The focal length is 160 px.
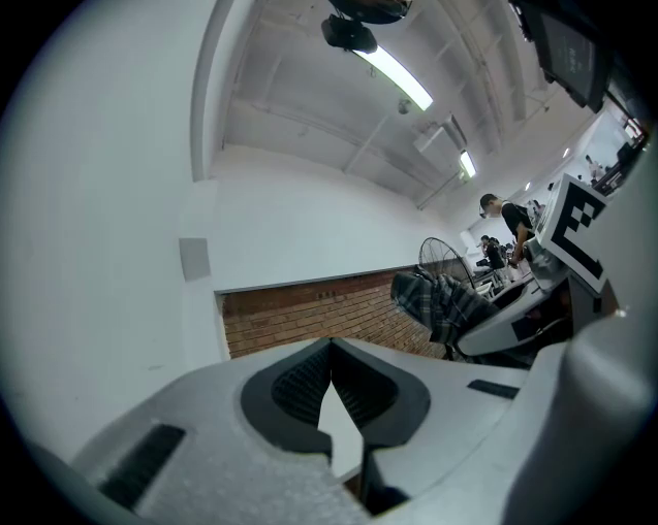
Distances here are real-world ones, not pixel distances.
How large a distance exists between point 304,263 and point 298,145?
164.7cm

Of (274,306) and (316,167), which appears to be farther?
(316,167)

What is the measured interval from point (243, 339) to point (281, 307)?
0.341 metres

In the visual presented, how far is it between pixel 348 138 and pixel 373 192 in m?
0.944

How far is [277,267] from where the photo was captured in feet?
3.434

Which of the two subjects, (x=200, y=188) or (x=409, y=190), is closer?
(x=200, y=188)

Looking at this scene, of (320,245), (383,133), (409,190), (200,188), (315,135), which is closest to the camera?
(200,188)

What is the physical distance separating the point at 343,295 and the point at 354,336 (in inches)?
14.77

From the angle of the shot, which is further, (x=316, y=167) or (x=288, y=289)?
(x=316, y=167)

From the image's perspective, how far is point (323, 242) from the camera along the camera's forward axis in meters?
1.358

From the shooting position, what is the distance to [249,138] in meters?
1.435

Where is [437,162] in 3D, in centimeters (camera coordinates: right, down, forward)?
(186.8, -173.8, 209.9)

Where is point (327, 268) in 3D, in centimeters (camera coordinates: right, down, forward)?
(-0.8, 5.0, 125.2)

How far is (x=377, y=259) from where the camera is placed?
5.322 feet

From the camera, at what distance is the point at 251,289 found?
93.9 centimetres

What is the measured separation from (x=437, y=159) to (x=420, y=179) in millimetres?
919

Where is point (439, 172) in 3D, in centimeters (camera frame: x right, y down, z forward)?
(246.5, -201.8, 277.2)

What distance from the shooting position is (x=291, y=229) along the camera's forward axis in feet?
4.124

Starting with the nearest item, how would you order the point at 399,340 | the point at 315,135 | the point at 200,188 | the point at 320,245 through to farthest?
the point at 200,188
the point at 320,245
the point at 399,340
the point at 315,135

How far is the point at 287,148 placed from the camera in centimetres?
171.6

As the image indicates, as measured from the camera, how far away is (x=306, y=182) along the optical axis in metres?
1.678

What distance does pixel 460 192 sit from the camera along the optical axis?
339.0 cm

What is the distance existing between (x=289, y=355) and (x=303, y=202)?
156.3cm
